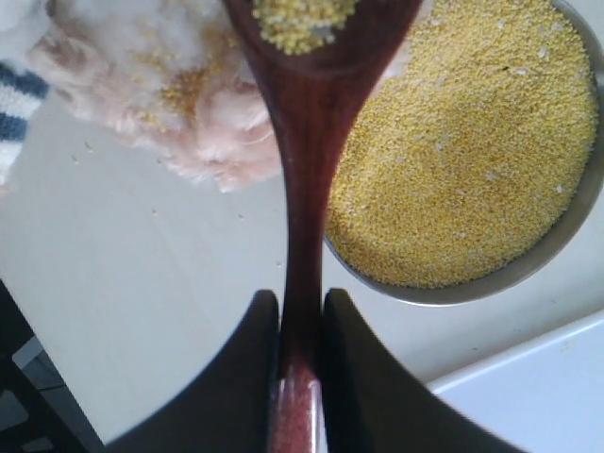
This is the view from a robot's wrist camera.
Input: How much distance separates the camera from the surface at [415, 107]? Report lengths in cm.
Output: ~22.2 centimetres.
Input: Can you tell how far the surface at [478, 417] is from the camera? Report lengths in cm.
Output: ~35.8 centimetres.
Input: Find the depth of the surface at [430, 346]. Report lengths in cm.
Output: ~33.0 centimetres.
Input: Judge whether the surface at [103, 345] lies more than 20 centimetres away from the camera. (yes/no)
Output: Yes.
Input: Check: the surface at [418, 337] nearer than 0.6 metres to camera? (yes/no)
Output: Yes.
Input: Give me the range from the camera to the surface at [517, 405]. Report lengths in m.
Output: ~0.363 metres.
